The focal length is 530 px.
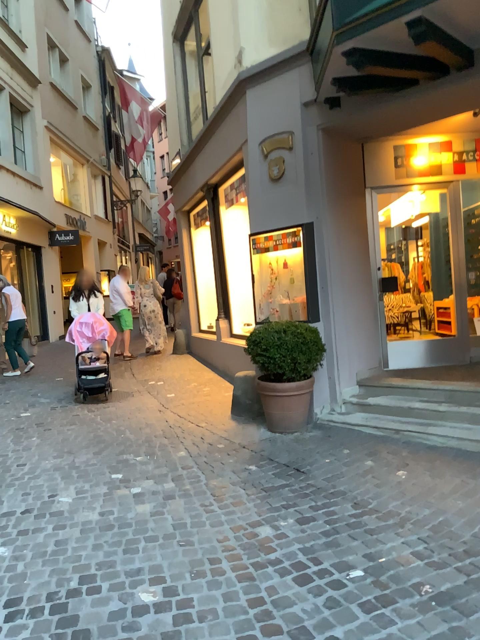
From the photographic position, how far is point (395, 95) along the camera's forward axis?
4.43 metres

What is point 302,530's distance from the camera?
9.66 ft

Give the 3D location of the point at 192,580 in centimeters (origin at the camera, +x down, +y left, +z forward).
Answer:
(125, 22, 249)

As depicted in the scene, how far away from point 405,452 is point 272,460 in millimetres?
1032

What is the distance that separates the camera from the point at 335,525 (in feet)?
9.79

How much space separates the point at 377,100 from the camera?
14.8ft

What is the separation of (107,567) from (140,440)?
2159 millimetres

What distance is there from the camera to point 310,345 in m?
4.73

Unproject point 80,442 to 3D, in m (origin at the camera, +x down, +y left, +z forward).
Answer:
(1.15, 1.41, 4.72)

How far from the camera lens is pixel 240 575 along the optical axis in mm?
2520

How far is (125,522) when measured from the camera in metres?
3.12

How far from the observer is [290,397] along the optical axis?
4.73 meters

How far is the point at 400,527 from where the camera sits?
9.57ft

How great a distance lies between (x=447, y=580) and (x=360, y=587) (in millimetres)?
403

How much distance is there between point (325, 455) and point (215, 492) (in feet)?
3.45

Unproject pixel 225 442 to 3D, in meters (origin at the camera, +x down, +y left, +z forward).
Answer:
(1.13, 0.12, 4.63)

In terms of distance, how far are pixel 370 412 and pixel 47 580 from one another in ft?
10.5
